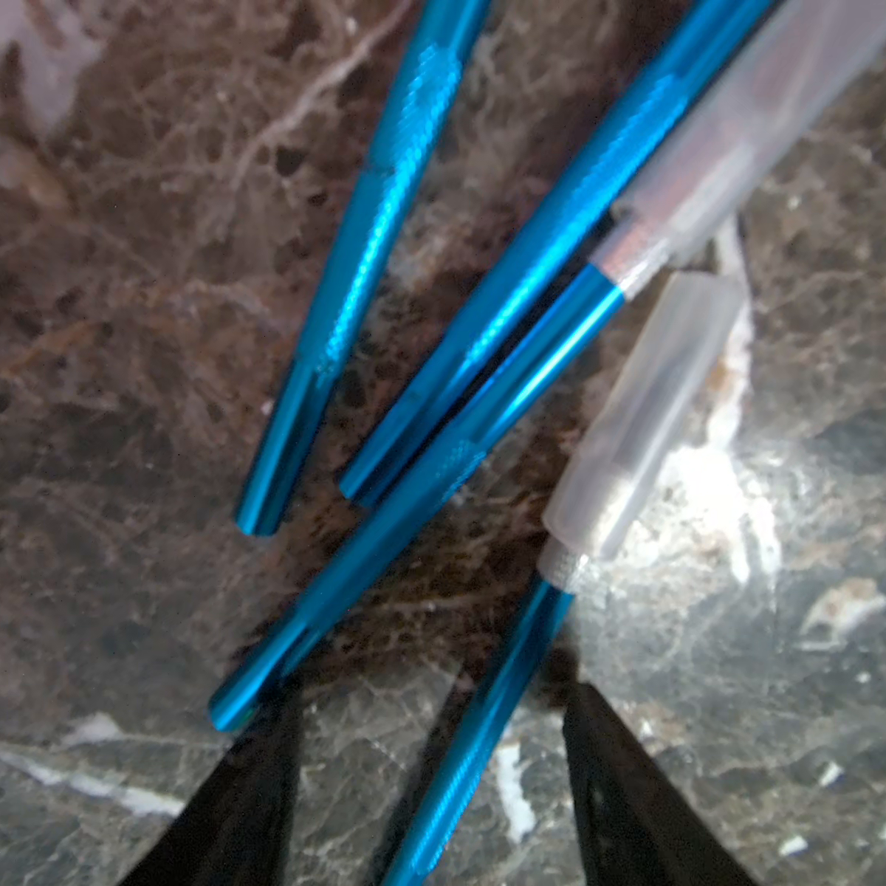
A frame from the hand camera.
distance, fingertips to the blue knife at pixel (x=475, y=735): 9 millimeters
